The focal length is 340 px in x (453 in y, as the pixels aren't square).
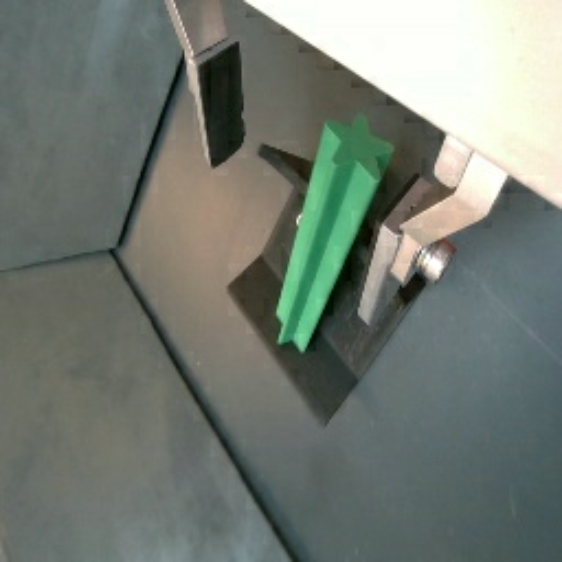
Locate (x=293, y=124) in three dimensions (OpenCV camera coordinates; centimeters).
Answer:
(1.6, -10.2, 29.5)

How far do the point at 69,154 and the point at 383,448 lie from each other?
39.2 centimetres

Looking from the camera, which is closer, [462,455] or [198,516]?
[462,455]

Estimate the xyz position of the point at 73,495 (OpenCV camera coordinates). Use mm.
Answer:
(-201, 161, 339)

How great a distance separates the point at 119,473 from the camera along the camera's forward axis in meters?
0.35

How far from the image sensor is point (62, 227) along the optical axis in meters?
0.41

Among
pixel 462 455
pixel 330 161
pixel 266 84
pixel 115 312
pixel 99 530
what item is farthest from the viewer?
pixel 115 312

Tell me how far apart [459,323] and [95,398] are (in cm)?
36.0

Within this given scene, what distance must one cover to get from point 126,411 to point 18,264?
0.698ft

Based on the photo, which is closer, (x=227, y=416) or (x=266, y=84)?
(x=266, y=84)

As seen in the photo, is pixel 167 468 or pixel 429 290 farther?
pixel 167 468

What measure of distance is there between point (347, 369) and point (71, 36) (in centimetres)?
35.3

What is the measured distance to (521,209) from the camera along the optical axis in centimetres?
21.6

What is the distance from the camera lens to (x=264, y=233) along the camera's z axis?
31.8 cm

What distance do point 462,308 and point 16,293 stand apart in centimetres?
48.6

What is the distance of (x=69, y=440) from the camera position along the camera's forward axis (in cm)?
35.8

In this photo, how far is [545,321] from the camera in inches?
8.42

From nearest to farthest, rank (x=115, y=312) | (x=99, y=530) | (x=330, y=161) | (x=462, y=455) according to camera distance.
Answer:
(x=330, y=161), (x=462, y=455), (x=99, y=530), (x=115, y=312)

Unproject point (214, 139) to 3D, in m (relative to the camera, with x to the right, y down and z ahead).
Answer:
(-0.028, -0.049, 0.156)

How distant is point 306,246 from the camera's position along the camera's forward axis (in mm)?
204

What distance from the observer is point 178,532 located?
0.33 metres

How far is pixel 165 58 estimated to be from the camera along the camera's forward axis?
0.34 meters

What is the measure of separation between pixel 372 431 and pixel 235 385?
140mm
